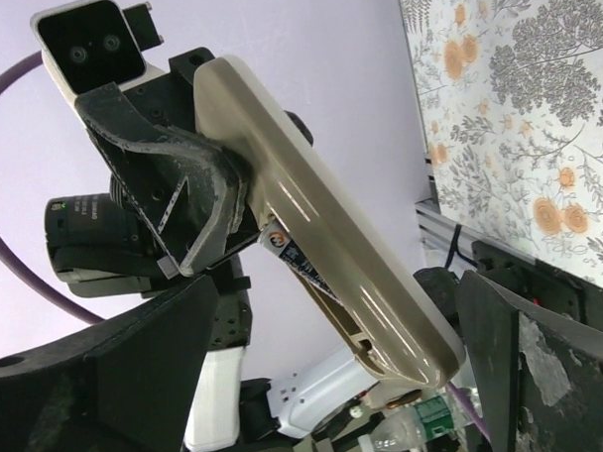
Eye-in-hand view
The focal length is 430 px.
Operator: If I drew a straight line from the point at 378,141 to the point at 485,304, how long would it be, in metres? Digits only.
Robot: 0.651
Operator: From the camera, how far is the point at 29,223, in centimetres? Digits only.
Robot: 69.3
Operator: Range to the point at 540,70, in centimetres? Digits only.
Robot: 36.4
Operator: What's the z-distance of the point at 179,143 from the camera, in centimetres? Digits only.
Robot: 16.2
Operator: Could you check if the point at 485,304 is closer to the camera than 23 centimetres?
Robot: yes
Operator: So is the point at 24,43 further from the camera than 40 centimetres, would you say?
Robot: yes
